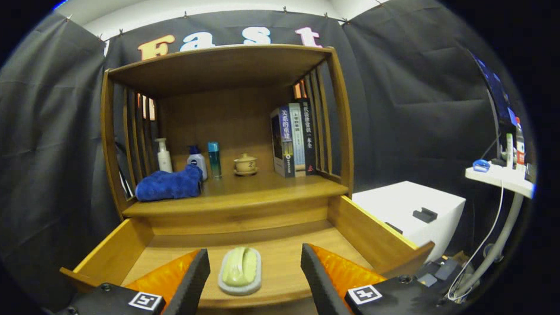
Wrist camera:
Locate the white pump bottle with one point.
Answer: (163, 156)
Of the surface at (374, 279) and the surface at (286, 252), which has the smaller depth?
Answer: surface at (374, 279)
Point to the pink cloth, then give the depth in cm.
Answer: no pink cloth visible
Give a pixel on the small lidded teapot, and its distance along the optical axis in cm.
Answer: (245, 164), 65cm
Find a white box. Give the pixel, then the depth in cm.
Answer: (411, 212), 50cm
